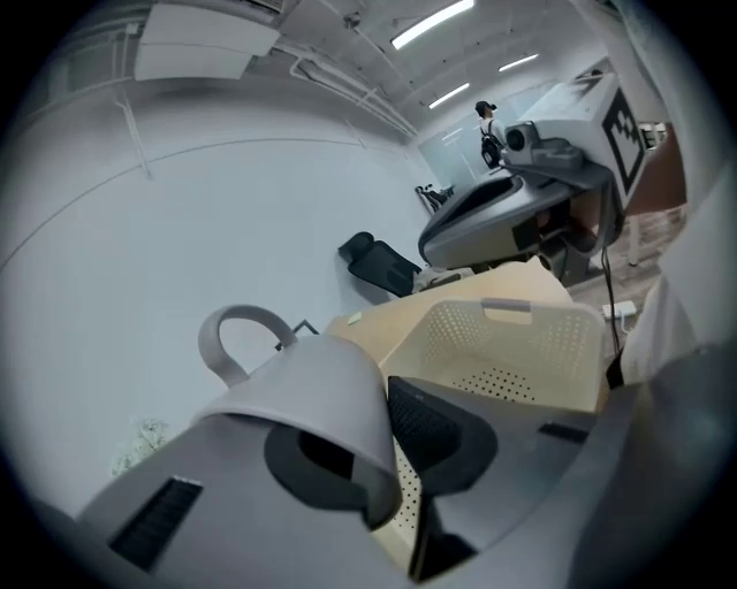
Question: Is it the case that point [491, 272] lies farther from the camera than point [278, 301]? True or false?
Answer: false

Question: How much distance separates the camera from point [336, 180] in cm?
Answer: 148.2cm

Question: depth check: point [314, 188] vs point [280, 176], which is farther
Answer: point [314, 188]

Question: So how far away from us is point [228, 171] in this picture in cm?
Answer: 73.7cm

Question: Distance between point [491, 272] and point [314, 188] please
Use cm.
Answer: 137.2cm

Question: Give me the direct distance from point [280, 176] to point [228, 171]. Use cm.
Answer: 36.4cm

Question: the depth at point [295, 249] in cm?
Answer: 100.2cm

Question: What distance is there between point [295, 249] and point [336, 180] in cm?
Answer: 96.0cm

